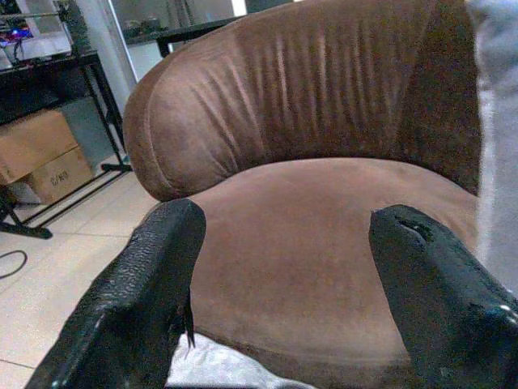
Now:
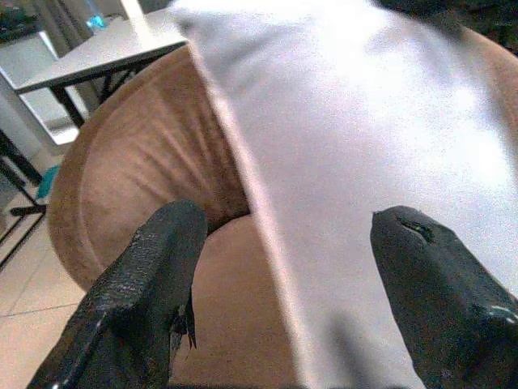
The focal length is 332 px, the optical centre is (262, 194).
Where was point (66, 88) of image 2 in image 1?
[169, 45]
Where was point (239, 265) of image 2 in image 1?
[263, 183]
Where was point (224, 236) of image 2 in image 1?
[259, 169]
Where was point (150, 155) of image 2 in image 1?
[214, 80]
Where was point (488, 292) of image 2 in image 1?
on the gripper
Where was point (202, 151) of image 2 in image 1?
[258, 89]
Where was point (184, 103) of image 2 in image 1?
[253, 47]
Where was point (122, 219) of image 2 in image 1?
[178, 118]
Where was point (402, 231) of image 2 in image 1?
on the gripper
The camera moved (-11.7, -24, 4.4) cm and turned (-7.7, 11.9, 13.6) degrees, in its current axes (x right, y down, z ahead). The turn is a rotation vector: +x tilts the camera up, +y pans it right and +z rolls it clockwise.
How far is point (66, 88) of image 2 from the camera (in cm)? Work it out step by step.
Match in image 1: (169, 45)
Lens distortion: small
Corrected for the turn = (169, 45) rotated by (7.7, -11.9, -13.6) degrees = (33, 10)
Shift in y = 10 - 88 = -78 px
Pixels from centre = 10 - 194 = -184 px
Depth = (focal length × move down - pixels from centre × move ahead) / shift = (332 × (-24) - (-184) × 4.4) / (-78) = (-7968 - (-809.6)) / (-78) = -7158.4 / (-78) = 91.8 cm
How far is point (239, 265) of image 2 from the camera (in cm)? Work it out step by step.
Match in image 1: (263, 183)
Lens distortion: small
Corrected for the turn = (263, 183) rotated by (7.7, -11.9, -13.6) degrees = (185, 146)
Shift in y = 146 - 265 = -119 px
Pixels from centre = 146 - 194 = -48 px
Depth = (focal length × move down - pixels from centre × move ahead) / shift = (332 × (-24) - (-48) × 4.4) / (-119) = (-7968 - (-211.2)) / (-119) = -7756.8 / (-119) = 65.2 cm
